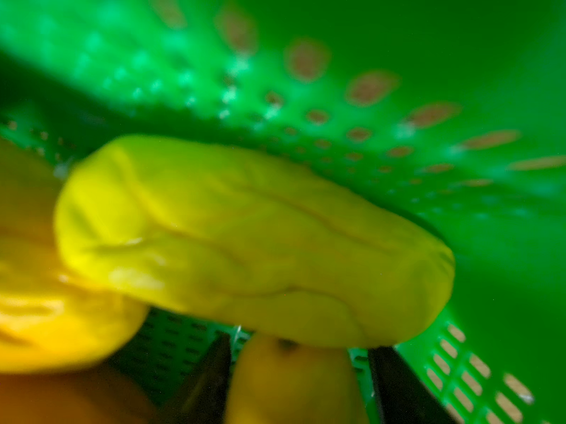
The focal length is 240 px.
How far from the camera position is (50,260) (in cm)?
6.9

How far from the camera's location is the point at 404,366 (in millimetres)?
70

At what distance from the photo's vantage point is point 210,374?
79 mm

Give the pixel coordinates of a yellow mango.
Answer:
[255, 239]

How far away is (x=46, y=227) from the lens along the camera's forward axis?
0.071m

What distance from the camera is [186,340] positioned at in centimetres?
12.8

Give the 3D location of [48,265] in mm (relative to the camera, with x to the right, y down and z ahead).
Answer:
(-65, 14, 69)

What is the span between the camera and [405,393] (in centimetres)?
6.3

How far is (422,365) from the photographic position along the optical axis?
0.116 metres

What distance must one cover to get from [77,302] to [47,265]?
0.041 ft

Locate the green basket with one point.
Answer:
(501,91)

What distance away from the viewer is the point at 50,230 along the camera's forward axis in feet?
0.232

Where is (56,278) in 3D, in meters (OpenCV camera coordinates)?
(-0.063, 0.017, 0.069)

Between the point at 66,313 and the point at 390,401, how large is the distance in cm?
9.8
